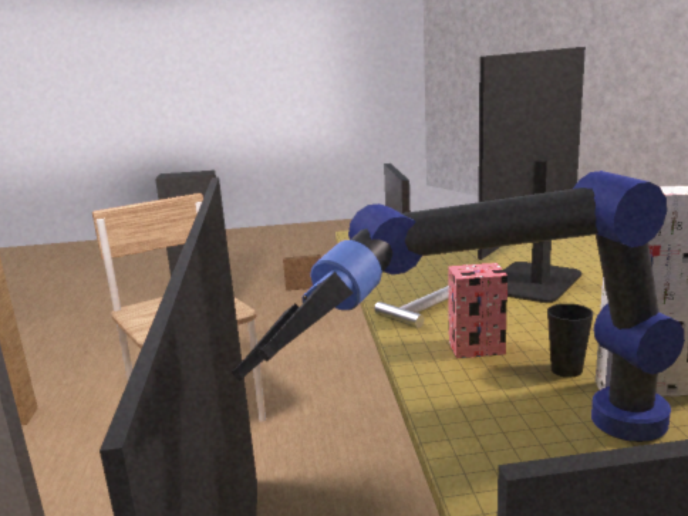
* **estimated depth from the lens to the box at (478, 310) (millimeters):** 1115
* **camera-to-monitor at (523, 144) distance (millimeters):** 1306
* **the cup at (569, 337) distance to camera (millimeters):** 1021
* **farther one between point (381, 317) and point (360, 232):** point (381, 317)
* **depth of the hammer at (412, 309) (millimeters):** 1323
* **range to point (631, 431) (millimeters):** 863
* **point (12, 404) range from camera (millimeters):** 1561
